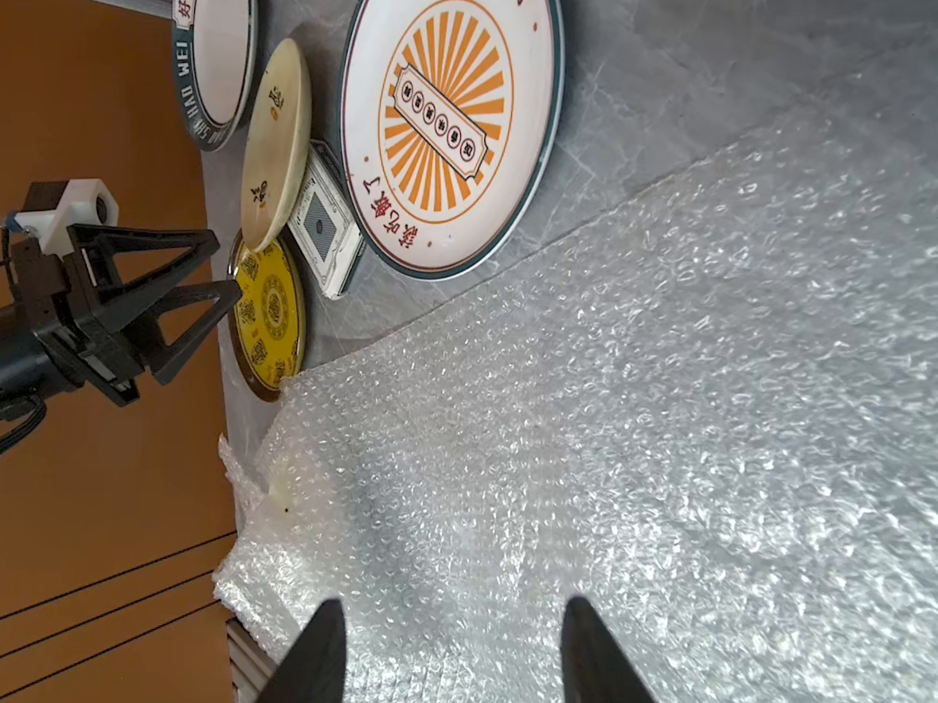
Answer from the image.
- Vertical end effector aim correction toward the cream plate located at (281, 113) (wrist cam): up
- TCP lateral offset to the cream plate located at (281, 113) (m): left: 0.138
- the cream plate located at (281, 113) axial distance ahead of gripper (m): 0.375
